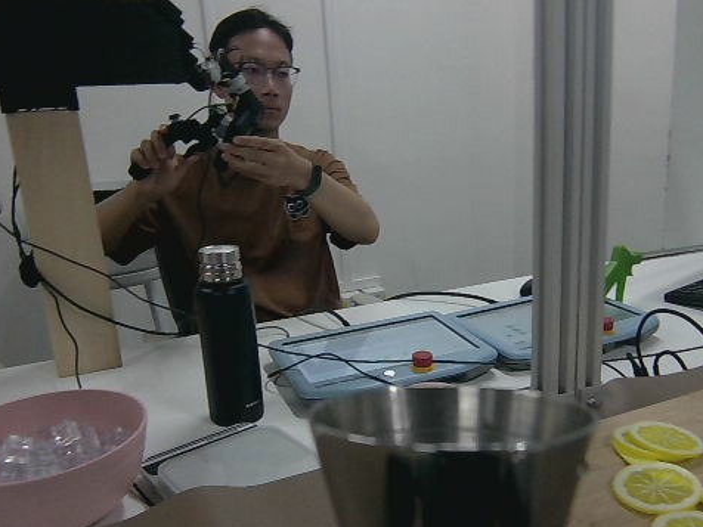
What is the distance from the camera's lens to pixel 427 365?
0.93 metres

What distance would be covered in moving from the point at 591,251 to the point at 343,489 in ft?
1.42

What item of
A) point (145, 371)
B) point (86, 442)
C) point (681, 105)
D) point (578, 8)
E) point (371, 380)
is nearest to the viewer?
point (578, 8)

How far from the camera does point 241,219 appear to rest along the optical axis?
156.2cm

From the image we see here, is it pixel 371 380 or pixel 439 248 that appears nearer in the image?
pixel 371 380

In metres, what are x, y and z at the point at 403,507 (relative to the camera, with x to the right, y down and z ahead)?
(0.017, 0.078, 0.218)

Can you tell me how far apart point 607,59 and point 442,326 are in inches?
23.43

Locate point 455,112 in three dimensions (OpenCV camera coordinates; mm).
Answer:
(423, -610, 2789)

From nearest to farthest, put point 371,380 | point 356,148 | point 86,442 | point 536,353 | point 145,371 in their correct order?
1. point 536,353
2. point 86,442
3. point 371,380
4. point 145,371
5. point 356,148

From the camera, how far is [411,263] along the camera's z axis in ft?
9.32

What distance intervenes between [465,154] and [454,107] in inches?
7.88

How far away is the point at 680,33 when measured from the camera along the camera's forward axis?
7.458 feet

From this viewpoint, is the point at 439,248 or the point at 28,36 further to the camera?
the point at 439,248

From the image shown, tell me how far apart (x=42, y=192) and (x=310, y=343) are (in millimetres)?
441

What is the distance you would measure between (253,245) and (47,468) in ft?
3.09

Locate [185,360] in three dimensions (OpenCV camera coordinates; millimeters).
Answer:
(-264, 156, 1105)

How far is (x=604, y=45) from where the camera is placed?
0.57 m

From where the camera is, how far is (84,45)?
98.1cm

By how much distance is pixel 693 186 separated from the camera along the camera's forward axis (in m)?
2.44

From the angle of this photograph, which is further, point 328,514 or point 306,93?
point 306,93

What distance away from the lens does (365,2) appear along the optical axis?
2.53m

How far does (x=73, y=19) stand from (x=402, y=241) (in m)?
1.94

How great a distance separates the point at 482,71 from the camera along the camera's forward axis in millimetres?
2806
